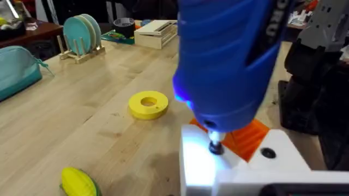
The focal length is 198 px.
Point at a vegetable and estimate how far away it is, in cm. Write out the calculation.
Position in the image: (79, 182)
Edges: (61, 181), (95, 181)
Size in pixels = 95 - 61 = 34 px
True size: about 5.0 cm
Depth = focal length * true size / size in pixels = 198 * 5.0 / 34 = 29.1 cm
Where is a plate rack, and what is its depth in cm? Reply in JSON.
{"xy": [82, 58], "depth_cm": 64.0}
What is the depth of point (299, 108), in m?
0.443
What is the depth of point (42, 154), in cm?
34.6
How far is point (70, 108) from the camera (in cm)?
45.2
